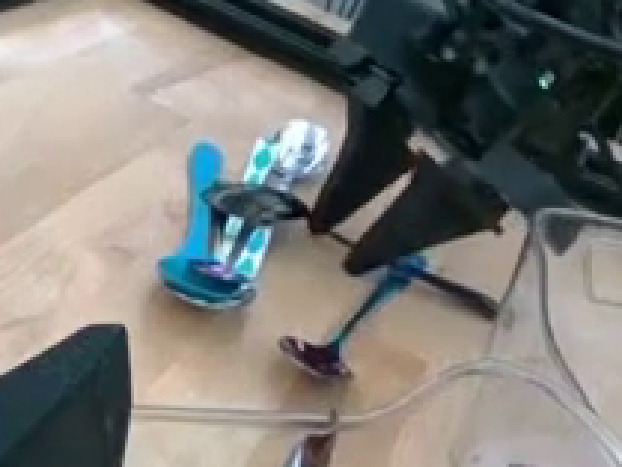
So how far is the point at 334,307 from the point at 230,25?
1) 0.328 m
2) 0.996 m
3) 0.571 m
1) 0.328 m
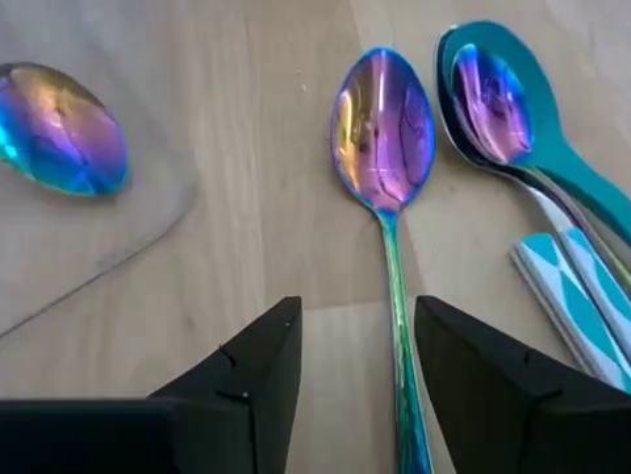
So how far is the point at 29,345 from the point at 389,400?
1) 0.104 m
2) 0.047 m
1) 0.104 m
